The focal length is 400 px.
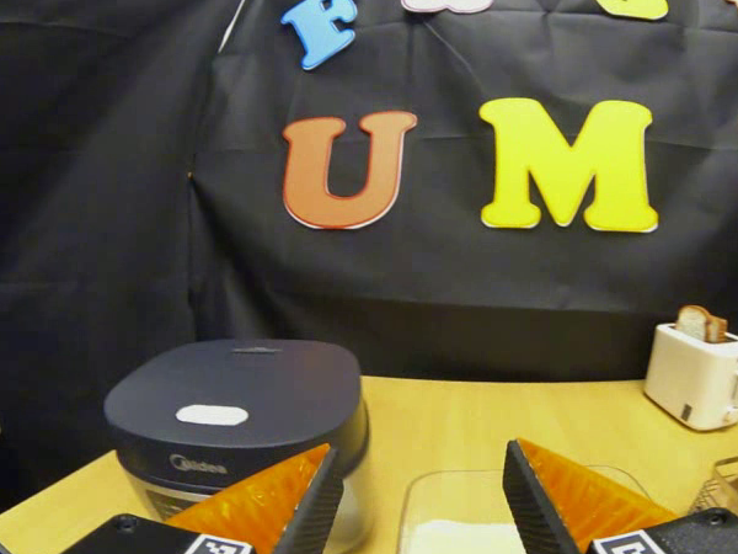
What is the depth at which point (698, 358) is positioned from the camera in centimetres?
38.2

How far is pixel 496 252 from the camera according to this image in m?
0.643

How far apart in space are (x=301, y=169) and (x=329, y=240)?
19.0 cm

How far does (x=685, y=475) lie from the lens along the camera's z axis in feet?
0.897

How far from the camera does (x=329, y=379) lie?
12.10 inches

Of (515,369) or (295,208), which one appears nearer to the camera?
(515,369)

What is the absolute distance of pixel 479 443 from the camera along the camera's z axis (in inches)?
17.67

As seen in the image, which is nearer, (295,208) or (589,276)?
(589,276)

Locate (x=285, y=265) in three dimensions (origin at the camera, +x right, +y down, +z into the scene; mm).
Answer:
(-172, -27, 789)

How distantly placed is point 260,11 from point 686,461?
1459mm

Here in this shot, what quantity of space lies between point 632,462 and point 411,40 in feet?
3.073

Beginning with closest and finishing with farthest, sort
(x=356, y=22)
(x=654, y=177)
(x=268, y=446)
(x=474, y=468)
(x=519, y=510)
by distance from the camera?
(x=519, y=510)
(x=268, y=446)
(x=474, y=468)
(x=654, y=177)
(x=356, y=22)

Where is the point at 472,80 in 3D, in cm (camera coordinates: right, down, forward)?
(18.2, -42.7, 63.5)

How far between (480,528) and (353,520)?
0.400 ft

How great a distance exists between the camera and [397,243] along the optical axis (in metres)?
0.707

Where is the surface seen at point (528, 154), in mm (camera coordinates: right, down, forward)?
(268, -244, 601)

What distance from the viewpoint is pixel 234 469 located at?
201 mm

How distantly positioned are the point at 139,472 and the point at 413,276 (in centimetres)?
57.4

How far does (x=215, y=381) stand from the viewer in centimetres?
29.7

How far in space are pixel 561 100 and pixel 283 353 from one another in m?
0.635

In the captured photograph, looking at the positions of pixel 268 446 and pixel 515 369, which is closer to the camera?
pixel 268 446

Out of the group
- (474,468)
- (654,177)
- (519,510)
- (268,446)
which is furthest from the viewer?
(654,177)

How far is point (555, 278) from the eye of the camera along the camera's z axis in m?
0.607
